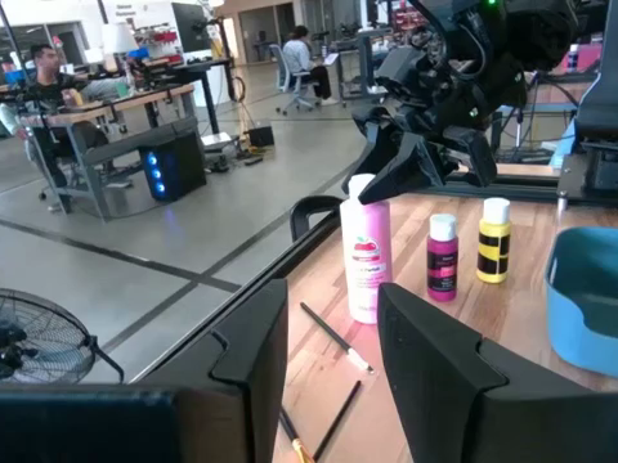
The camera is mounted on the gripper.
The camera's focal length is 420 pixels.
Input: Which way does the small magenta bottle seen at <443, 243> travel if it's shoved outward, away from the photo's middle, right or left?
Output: Right.
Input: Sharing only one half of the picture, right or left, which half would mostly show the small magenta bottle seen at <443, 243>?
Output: Right.
